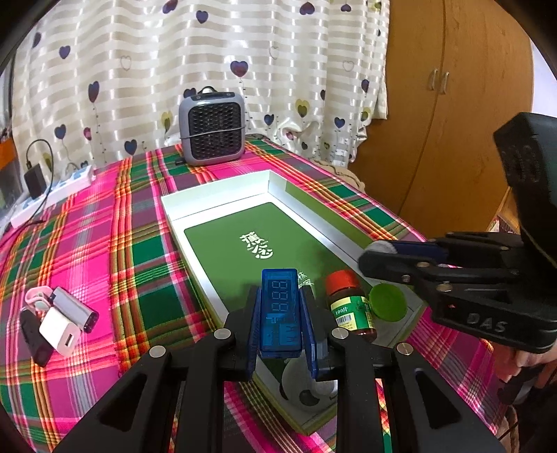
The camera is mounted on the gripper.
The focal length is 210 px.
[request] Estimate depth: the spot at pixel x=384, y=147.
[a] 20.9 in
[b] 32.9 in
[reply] b
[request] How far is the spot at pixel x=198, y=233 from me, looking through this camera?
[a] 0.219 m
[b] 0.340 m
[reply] a
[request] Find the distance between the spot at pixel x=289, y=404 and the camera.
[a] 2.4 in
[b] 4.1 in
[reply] b
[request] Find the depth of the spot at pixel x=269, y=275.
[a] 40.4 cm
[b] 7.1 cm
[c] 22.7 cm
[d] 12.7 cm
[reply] d
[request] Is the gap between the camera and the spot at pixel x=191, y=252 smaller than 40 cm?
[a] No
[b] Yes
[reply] b
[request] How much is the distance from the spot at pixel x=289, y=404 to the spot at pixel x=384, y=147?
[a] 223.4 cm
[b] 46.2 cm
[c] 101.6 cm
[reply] c
